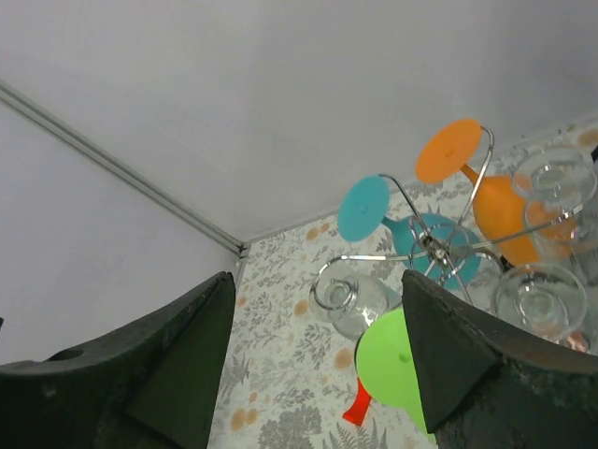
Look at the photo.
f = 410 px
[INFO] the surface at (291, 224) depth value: 109.2cm
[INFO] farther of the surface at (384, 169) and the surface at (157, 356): The surface at (384, 169)
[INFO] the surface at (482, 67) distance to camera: 64.3cm
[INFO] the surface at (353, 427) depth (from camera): 66.1cm
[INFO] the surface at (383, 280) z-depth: 78.3cm
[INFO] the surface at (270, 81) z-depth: 74.0cm
